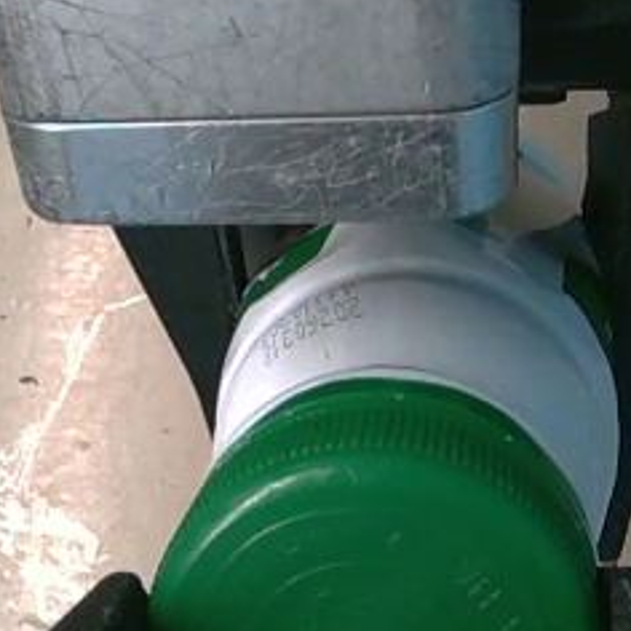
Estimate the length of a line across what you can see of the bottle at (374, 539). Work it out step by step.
Real span ≈ 3.4 cm
Endpoints: (181, 526), (592, 554)
Apparent span = √((592 − 181)² + (554 − 526)²) = 412 px
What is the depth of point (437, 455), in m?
0.086
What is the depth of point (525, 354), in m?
0.111
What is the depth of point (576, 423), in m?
0.114
